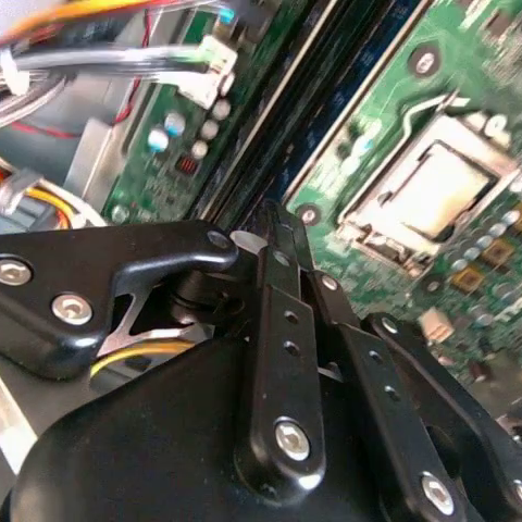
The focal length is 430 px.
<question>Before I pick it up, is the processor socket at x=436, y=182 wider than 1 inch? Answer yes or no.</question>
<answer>yes</answer>
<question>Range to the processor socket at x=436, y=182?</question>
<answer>The processor socket at x=436, y=182 is at a depth of 0.179 metres.</answer>
